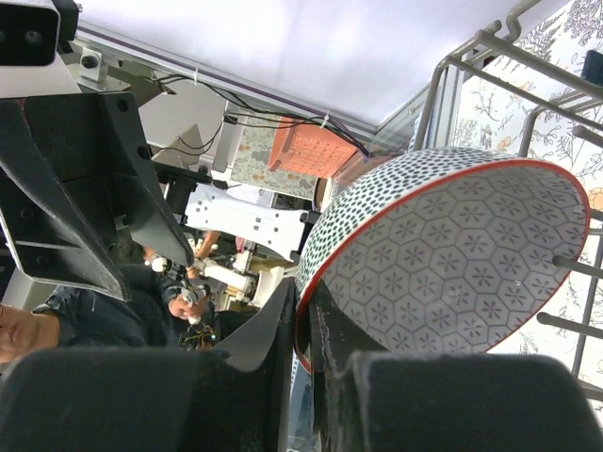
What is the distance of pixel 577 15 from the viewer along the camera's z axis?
0.33 meters

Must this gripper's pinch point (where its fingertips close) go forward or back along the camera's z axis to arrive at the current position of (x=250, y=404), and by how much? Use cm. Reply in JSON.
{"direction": "back", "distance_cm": 10.4}

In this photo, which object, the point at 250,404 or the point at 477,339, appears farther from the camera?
the point at 477,339

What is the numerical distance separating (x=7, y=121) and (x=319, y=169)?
0.79m

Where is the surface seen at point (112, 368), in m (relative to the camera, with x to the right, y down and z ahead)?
(-0.017, 0.012, 0.032)

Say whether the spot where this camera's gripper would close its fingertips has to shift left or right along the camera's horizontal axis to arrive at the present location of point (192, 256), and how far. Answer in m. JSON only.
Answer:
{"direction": "left", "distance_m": 0.066}

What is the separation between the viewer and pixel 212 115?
0.90 m

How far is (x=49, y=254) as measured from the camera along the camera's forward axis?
0.23 meters

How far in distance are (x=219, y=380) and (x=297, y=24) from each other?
60.9 cm

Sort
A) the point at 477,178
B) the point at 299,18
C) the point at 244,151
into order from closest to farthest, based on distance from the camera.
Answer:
the point at 477,178
the point at 299,18
the point at 244,151

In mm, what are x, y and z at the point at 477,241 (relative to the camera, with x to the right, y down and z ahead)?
(76, 5, 162)

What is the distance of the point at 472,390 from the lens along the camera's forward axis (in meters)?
0.03

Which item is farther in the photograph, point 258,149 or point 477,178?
point 258,149

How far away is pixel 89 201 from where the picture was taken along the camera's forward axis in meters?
0.25

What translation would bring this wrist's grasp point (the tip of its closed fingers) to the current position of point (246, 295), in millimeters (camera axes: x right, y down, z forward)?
(-187, 189, 1036)

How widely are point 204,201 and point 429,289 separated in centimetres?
40.4

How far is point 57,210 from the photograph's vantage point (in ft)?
0.65

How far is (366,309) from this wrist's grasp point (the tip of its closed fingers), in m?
0.04

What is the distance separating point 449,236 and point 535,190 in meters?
0.04

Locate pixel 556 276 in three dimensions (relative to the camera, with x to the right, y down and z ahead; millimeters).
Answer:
(108, 20, 157)

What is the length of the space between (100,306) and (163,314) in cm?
21.5

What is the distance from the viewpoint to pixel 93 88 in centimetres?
69.7

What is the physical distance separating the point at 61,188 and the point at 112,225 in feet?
0.20

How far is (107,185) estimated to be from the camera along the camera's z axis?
25.9cm

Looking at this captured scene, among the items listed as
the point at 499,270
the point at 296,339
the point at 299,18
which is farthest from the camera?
the point at 299,18

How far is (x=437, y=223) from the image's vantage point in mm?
159
